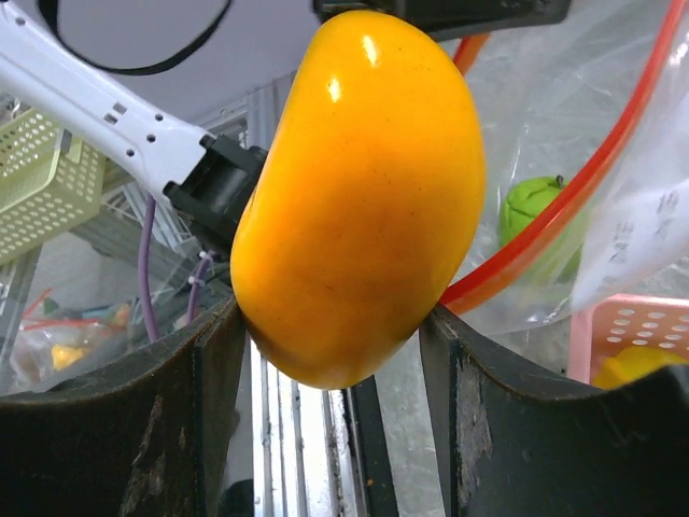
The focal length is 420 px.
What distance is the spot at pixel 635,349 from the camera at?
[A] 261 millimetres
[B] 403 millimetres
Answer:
A
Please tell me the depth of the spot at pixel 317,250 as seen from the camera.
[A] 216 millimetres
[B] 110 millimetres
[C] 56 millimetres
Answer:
B
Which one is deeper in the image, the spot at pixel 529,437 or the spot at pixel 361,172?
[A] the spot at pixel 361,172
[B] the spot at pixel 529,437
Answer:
A
